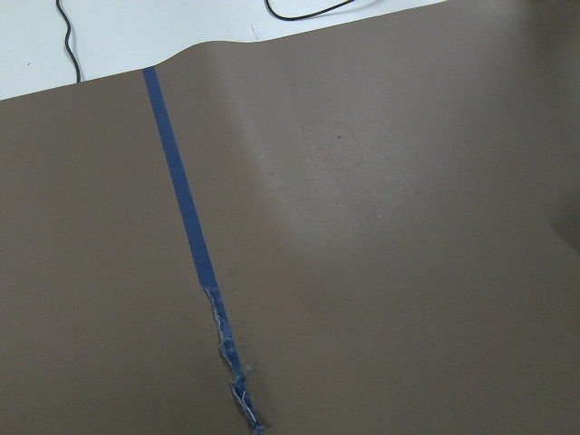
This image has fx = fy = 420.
The camera sees the spot at <528, 223> at a depth of 28.7 centimeters.
Looking at the spot at <23, 198> and the spot at <359, 107>, what sits nearer the lens is the spot at <23, 198>.
The depth at the spot at <220, 154> is 30.8 centimeters.
The real-world distance between the spot at <220, 154> and the spot at <359, 107> is approximately 11.6 centimeters.
Looking through the camera, the spot at <470, 273> is about 26.9 centimeters away.
The depth of the spot at <348, 124> is 32.4 centimeters.
The distance of the spot at <470, 273> from the spot at <348, 124> is about 14.0 centimeters.
